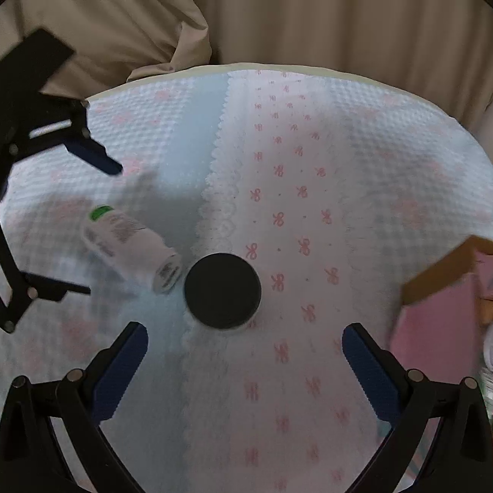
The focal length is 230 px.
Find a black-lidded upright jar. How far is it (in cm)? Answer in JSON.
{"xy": [222, 290], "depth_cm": 15.2}
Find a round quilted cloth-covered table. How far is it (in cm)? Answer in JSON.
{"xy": [376, 159], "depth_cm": 24.4}
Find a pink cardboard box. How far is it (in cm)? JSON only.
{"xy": [432, 325], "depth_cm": 11.6}
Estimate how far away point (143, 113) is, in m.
0.317
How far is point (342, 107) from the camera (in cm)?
29.5
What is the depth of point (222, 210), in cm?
22.4
